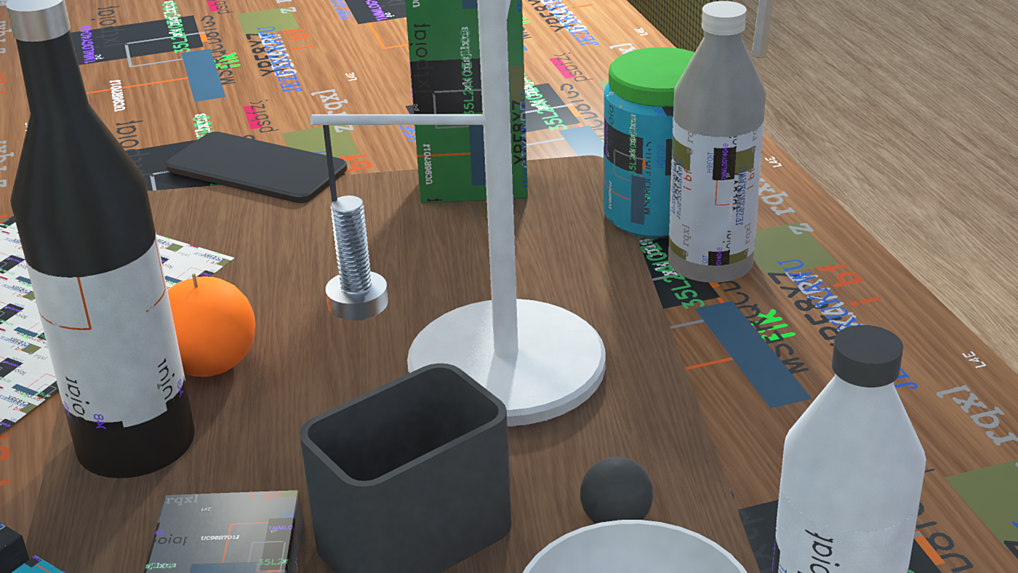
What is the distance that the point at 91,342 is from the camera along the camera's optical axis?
2.688 ft

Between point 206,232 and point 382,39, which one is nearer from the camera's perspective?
point 206,232

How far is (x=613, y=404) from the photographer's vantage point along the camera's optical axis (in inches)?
36.33

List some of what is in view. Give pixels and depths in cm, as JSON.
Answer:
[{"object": "phone", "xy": [256, 166], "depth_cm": 120.4}, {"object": "bolt", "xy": [355, 275], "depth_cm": 85.5}]

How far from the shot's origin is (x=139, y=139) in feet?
4.195

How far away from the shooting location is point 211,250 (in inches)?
43.52

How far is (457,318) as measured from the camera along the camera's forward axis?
988 mm

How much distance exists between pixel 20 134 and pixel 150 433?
21.24 inches

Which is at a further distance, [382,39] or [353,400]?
[382,39]

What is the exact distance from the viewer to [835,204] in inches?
44.77

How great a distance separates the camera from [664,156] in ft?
3.452

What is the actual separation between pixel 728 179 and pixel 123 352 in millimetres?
437

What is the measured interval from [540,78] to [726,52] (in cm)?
41.7

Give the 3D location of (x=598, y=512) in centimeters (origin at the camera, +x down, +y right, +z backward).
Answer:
(13.0, 5.1, -80.1)

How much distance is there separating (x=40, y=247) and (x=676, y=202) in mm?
459

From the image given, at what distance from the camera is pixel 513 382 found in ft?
3.029

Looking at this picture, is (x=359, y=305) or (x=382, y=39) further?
(x=382, y=39)

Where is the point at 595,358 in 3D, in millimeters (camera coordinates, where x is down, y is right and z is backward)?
(48, 58, -943)
